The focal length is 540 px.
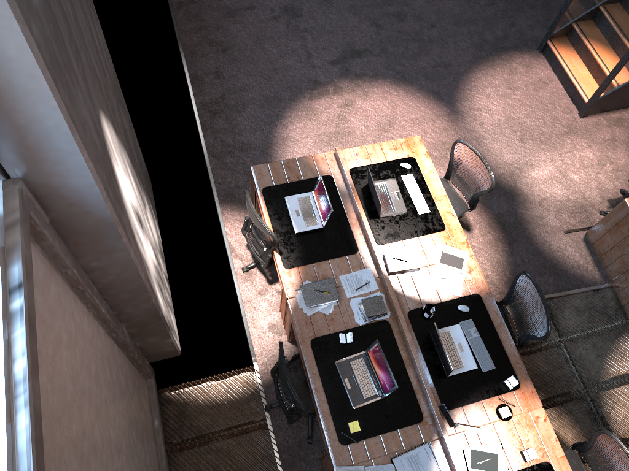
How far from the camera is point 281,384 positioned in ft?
14.6

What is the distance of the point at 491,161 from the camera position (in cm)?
632

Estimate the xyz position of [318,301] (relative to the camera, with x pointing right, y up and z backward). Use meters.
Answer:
(0.03, -0.55, -4.50)

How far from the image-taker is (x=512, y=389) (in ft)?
14.3

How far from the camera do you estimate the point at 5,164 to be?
2.11 metres

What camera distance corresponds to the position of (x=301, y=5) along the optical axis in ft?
23.8

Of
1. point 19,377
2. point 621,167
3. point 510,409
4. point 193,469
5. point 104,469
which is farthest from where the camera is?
point 621,167

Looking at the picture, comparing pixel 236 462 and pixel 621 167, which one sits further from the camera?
pixel 621 167

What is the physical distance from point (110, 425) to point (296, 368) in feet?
5.88

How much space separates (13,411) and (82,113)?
48.2 inches

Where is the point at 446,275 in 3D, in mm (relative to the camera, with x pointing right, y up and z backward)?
(1158, -352, -4767)

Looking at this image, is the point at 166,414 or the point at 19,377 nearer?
the point at 19,377

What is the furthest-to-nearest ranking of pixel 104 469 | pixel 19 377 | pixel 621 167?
pixel 621 167, pixel 104 469, pixel 19 377

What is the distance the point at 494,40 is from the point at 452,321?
4455mm

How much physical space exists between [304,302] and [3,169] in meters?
2.75

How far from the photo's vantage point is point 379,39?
7089mm

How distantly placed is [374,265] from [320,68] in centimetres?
312

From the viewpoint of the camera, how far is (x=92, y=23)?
11.1ft

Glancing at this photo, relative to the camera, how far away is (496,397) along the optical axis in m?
4.32

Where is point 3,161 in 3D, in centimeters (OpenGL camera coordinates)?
(-119, 28, -209)

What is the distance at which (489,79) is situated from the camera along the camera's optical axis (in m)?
6.93

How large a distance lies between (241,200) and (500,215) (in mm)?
2842

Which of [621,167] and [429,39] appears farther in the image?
[429,39]
